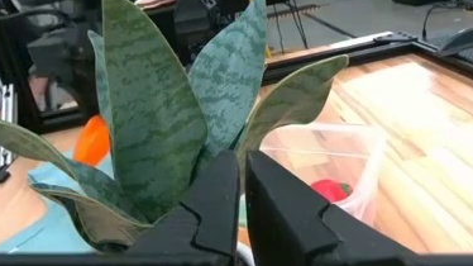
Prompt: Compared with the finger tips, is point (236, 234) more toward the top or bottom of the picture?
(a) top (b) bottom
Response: b

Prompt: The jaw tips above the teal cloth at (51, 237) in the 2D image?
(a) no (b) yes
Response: b

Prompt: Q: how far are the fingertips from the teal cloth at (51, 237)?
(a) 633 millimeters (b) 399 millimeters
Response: b

